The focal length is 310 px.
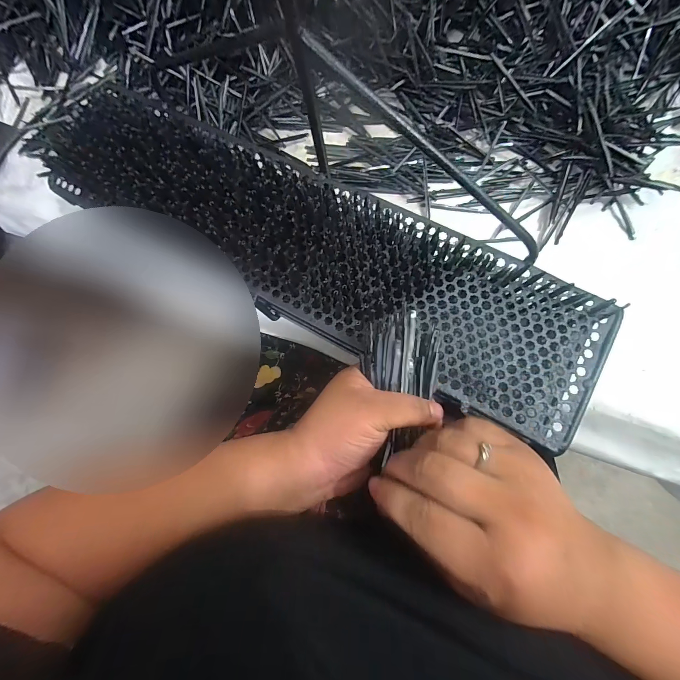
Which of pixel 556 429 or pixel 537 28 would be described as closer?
pixel 556 429

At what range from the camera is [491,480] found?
6.22 inches

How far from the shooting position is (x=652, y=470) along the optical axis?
1.111 ft

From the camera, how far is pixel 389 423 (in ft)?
0.696

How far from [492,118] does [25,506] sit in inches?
22.82

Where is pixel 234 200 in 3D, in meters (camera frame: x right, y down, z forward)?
(-0.102, -0.135, 0.297)

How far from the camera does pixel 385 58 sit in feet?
1.313

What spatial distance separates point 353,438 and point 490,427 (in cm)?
8.6

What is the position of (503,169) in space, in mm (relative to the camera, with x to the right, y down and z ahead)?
(204, -212, 382)

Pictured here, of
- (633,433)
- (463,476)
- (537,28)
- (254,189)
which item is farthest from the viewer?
(537,28)

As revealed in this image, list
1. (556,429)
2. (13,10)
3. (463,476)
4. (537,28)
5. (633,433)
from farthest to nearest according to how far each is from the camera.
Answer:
1. (13,10)
2. (537,28)
3. (633,433)
4. (556,429)
5. (463,476)

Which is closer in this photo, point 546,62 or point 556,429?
point 556,429

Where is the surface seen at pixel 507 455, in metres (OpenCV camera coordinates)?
(0.092, 0.063, 0.167)

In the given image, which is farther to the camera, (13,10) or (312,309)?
(13,10)

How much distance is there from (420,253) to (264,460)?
22.7 cm

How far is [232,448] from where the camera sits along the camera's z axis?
0.221 m

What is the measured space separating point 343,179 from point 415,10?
0.728ft

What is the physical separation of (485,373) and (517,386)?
28 mm

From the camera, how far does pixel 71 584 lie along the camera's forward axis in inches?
7.23

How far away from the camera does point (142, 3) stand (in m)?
0.399

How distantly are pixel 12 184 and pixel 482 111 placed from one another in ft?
2.154

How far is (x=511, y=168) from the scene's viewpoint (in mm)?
379

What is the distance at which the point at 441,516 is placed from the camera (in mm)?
154
